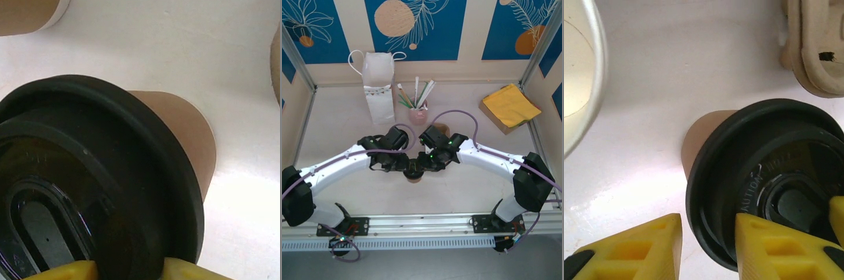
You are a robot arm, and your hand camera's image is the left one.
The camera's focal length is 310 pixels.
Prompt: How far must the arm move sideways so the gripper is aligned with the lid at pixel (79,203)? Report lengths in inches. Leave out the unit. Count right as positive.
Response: -0.5

